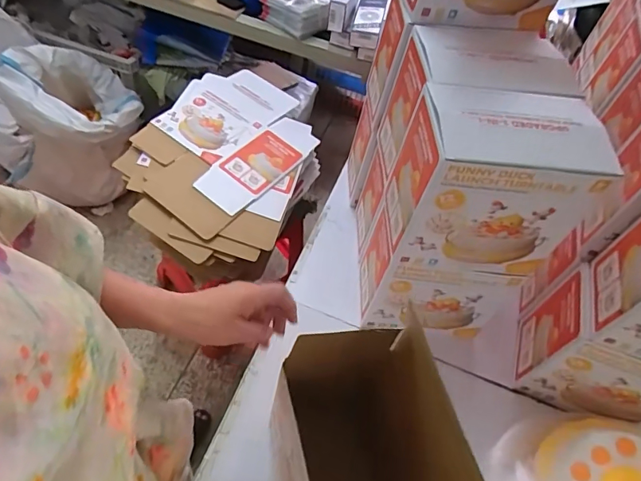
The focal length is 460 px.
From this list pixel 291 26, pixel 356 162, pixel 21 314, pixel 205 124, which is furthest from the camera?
pixel 291 26

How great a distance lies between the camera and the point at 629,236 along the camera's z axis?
1.946 feet

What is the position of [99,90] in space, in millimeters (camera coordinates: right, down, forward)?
(-803, -546, 1647)

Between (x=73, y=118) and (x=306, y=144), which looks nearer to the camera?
(x=306, y=144)

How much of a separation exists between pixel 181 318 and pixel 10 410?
23.4 centimetres

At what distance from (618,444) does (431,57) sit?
0.54 metres

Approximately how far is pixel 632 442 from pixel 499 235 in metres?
0.32

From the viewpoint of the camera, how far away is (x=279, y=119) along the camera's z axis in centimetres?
119.0

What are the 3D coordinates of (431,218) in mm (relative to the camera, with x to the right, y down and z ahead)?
(130, -26, 549)

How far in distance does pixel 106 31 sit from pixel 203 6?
0.62 metres

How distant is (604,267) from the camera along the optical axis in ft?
2.09

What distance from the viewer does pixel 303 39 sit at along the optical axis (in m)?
1.34

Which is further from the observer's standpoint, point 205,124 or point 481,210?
point 205,124

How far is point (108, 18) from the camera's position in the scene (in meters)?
1.78

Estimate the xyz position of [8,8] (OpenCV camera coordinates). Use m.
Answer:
(-1.157, -0.861, 1.664)

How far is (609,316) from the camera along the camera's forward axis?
0.58 m

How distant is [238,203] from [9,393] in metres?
0.79

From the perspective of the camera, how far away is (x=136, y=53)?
1.70 metres

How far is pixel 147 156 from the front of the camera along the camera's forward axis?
1.02 meters

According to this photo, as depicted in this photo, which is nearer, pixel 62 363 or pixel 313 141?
pixel 62 363

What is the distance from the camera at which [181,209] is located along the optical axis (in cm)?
95.6

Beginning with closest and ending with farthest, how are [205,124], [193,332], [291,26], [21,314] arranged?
1. [21,314]
2. [193,332]
3. [205,124]
4. [291,26]

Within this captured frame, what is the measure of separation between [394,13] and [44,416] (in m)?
0.69
